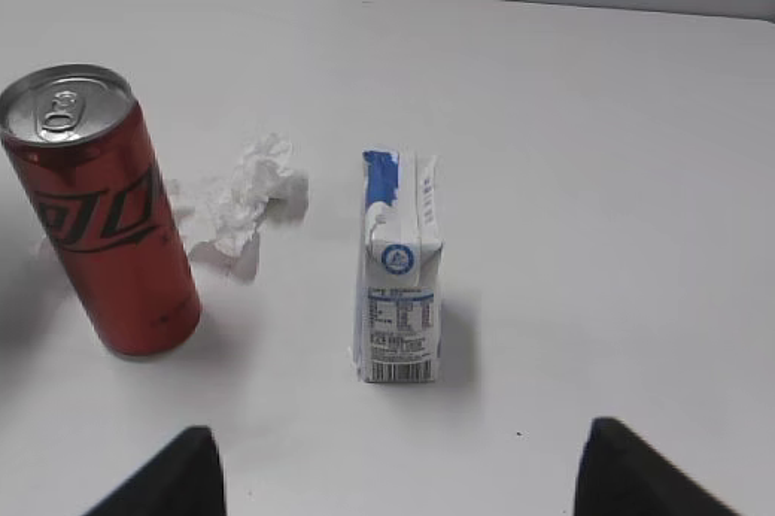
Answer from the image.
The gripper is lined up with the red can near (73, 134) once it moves 12.5 centimeters to the left and 2.4 centimeters up.
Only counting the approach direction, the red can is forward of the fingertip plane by 19.7 centimeters.
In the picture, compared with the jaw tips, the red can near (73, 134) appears higher.
